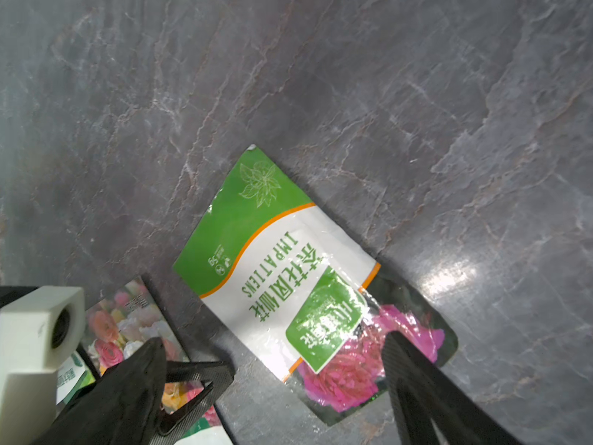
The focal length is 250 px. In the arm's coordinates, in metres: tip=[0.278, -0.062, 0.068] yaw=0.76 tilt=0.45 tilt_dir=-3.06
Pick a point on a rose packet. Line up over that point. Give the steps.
Rose packet: pixel (306, 299)
Spot straight below the gripper: (307, 290)
Offset right in the image ~ -0.001 m
Offset up in the image ~ -0.005 m
Image right, in the arm's axes = (cos(yaw), sin(yaw)) = (cos(0.76), sin(0.76)) = (0.725, 0.689)
Image up, in the arm's axes = (-sin(yaw), cos(yaw)) = (-0.689, 0.725)
Move = offset right * image right + offset up * image up = -0.001 * (0.725, 0.689) + (-0.005) * (-0.689, 0.725) = (0.003, -0.004) m
Goal = tip + move = (0.278, -0.062) + (0.003, -0.004) = (0.281, -0.066) m
Length of the move = sqrt(0.003**2 + (-0.004)**2) = 0.005 m
Lined up before moving (within 0.02 m)? 0.005 < 0.02, so yes
